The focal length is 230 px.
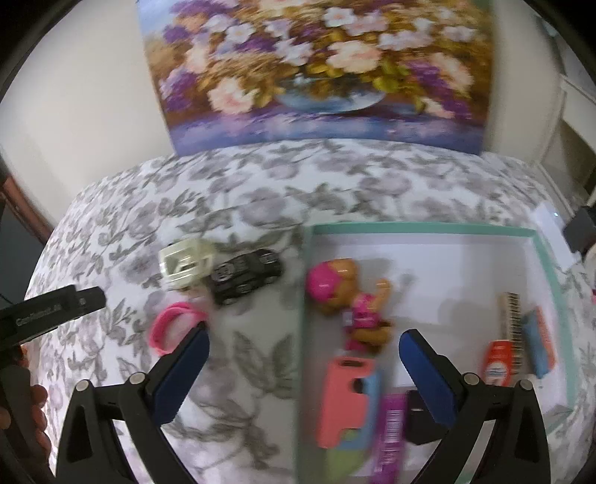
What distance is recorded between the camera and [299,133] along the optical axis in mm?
339

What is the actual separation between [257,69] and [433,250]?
0.353 meters

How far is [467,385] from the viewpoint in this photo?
0.056 m

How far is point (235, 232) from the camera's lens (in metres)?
0.251

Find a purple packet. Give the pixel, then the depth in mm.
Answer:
[391, 432], 122 mm

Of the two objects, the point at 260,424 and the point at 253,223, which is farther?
the point at 253,223

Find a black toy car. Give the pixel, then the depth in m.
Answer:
[246, 276], 0.195 m

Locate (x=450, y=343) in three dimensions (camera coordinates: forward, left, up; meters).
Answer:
(0.158, -0.128, -0.070)

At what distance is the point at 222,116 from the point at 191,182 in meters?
0.131

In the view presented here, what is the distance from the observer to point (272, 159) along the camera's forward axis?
320mm

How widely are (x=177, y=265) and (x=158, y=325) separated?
0.216ft

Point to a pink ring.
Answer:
(173, 326)

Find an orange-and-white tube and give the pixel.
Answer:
[501, 363]

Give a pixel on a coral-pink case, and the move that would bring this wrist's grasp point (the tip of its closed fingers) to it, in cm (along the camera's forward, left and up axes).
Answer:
[345,398], offset (0.5, -2.8, -5.6)

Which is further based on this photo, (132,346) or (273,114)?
(273,114)

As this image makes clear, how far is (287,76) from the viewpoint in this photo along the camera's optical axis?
265 mm

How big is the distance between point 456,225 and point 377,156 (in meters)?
0.168

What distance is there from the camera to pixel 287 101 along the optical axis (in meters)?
0.298

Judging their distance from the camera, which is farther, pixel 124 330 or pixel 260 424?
pixel 124 330

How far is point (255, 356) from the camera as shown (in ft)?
0.587

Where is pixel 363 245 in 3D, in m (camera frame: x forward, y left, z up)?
(0.219, -0.060, 0.016)

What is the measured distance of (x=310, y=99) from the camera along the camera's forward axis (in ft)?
0.955
